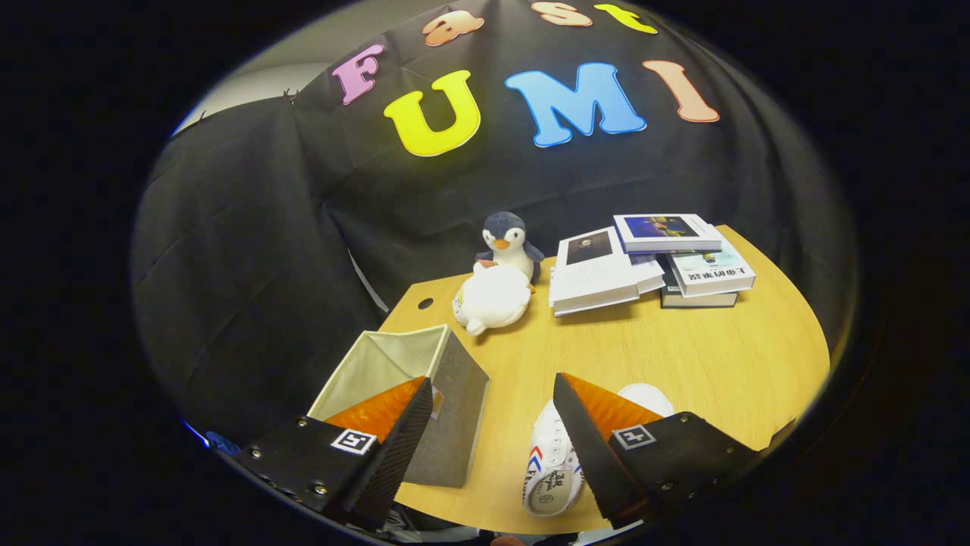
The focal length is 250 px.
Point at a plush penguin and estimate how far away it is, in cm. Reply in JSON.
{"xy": [513, 252], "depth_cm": 58.6}
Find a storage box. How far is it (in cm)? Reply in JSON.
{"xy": [389, 357], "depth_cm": 43.9}
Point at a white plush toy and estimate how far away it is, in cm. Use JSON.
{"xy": [489, 302], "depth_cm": 50.2}
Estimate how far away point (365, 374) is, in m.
0.383
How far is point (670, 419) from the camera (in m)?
0.066
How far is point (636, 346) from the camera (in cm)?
36.1
